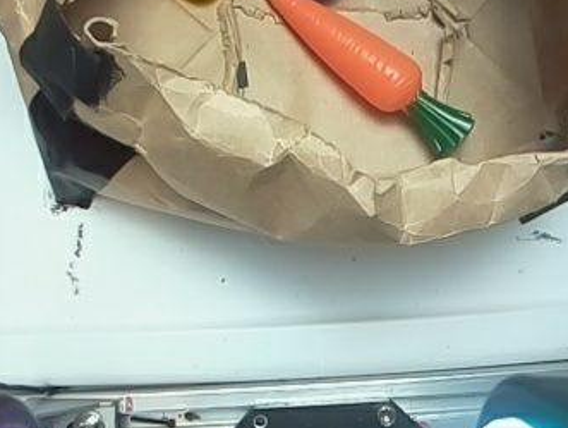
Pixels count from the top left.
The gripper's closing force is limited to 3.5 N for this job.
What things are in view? A toy carrot in a crumpled brown paper bag with black tape, on a white surface, with metal hardware along the bottom edge.
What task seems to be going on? The robot seems to be putting toy food into a paper bag or taking it out.
Point (251, 122) nearer to the lens than point (227, 351)? yes
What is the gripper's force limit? 3.5 N
Report the depth value at the brown paper bowl located at (239, 143). Answer in centimetres. Digits only. 17.7
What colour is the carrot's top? Dark green
What's the range from the camera to point (390, 329)? Answer in centimetres. Digits only. 28.5
